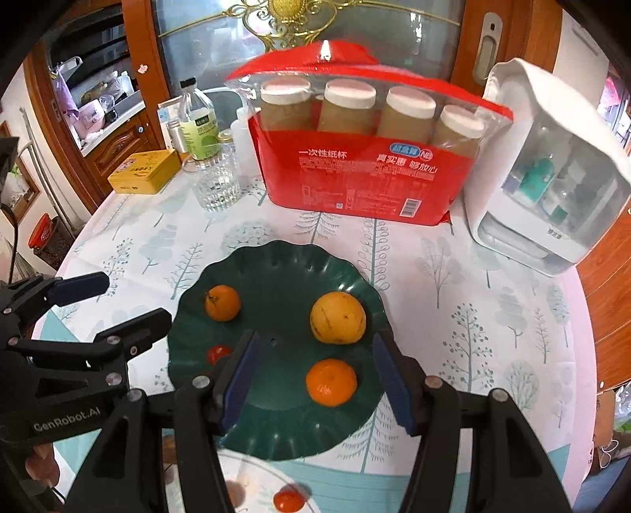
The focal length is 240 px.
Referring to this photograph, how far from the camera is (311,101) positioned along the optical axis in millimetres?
212

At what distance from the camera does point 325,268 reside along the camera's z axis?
0.283 metres

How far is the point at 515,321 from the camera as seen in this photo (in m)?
0.257

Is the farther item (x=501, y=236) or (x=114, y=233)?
(x=114, y=233)

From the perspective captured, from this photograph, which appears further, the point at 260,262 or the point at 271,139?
the point at 260,262

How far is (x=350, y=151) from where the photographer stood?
0.244 m

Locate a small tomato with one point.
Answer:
(218,353)

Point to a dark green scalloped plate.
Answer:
(276, 284)

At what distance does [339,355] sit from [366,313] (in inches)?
2.07

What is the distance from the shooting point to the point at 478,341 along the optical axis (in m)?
0.248

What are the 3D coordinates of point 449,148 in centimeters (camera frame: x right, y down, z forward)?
(14.9, -13.9, 21.5)

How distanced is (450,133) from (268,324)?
29.6 centimetres

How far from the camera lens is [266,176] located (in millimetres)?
317

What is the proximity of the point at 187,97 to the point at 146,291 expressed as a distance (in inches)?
13.71

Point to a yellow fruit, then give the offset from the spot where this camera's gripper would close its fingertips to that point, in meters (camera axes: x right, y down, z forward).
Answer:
(338, 317), offset (0.018, 0.006, 0.086)

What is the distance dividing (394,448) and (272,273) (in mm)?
245

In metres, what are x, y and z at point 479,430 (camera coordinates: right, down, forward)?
(0.053, 0.052, 0.052)

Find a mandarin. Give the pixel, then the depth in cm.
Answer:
[331,382], 19.7 cm

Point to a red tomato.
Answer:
(289, 499)

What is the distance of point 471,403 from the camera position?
61mm

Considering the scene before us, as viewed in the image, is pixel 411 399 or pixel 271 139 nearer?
pixel 411 399

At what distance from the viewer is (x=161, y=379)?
223 mm
